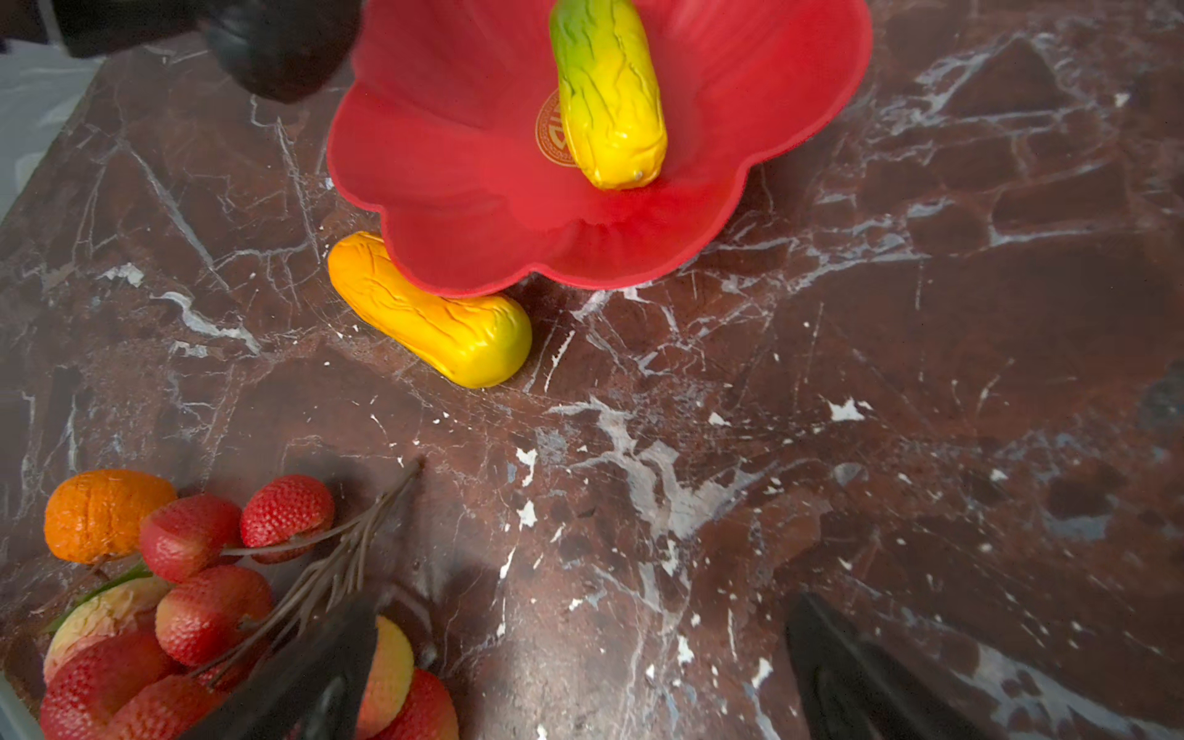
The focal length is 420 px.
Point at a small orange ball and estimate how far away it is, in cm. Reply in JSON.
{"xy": [96, 507], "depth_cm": 21.2}
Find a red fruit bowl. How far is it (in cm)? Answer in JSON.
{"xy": [450, 155], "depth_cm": 24.6}
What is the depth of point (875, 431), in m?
0.166
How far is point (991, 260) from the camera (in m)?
0.170
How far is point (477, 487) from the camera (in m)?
0.204
